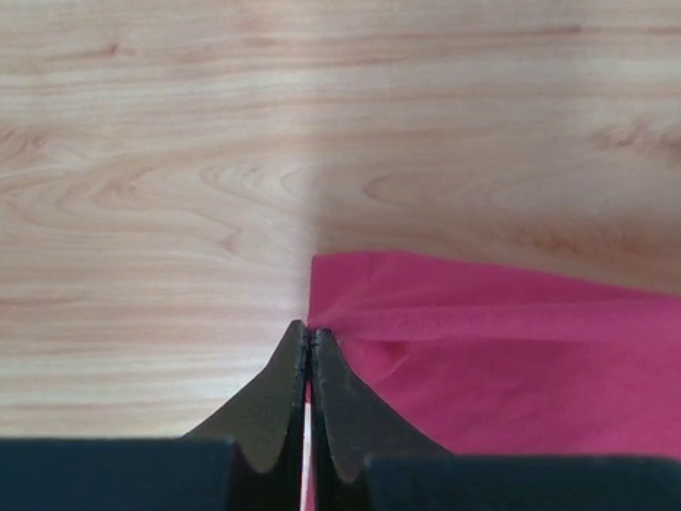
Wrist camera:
In this image, the depth of the surface at (108, 413) is roughly 23.0 centimeters.
The estimated depth of the surface at (388, 54) from the camera is 20.9 centimeters.
In this image, the depth of the surface at (582, 232) is roughly 21.1 centimeters.
